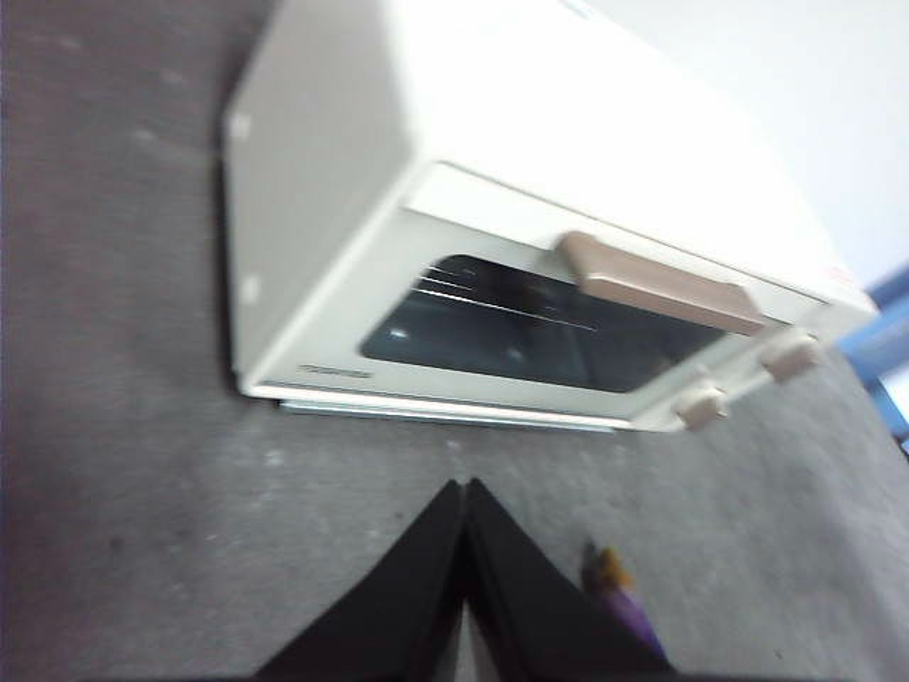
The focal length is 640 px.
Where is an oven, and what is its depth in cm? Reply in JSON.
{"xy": [426, 141], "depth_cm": 22.1}
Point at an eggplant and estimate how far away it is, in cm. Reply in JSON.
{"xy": [621, 604], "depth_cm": 41.1}
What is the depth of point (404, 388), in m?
0.370
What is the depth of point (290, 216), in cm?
30.2
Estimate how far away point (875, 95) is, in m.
1.017
